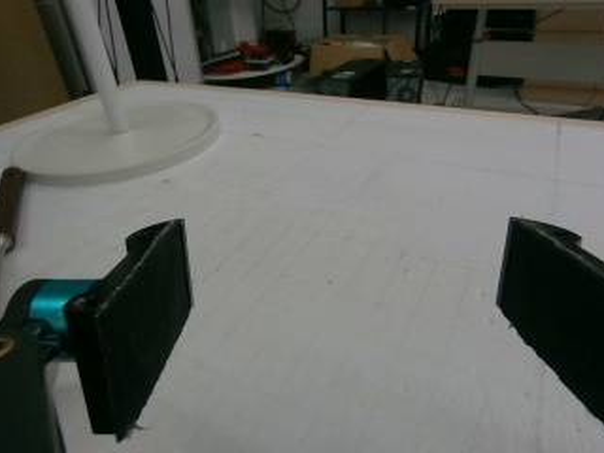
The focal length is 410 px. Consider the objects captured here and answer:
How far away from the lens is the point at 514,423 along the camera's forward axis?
159mm

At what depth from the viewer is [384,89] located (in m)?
1.799

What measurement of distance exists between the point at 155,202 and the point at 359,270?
17.5cm

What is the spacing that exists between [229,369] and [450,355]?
3.99 inches

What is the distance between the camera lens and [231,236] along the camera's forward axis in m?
0.275

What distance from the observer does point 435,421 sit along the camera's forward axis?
0.162 meters

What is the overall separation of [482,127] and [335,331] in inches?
11.91

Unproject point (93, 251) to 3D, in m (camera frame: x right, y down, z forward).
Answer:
(-0.139, 0.017, 0.271)

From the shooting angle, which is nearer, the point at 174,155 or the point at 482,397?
the point at 482,397

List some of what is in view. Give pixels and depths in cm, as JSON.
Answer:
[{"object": "wooden handle", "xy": [4, 212], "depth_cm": 29.3}]

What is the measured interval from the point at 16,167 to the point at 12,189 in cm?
5.0

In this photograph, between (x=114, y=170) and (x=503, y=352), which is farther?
(x=114, y=170)

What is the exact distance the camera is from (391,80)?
1.732 meters

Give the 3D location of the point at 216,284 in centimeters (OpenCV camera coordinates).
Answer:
(-5.0, 3.3, 23.8)

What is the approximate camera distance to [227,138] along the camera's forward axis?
427mm

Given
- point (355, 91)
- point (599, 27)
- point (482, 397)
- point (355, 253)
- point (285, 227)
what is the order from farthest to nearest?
point (599, 27), point (355, 91), point (285, 227), point (355, 253), point (482, 397)

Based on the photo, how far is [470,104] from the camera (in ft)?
6.196

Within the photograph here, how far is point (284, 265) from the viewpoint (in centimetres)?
24.8
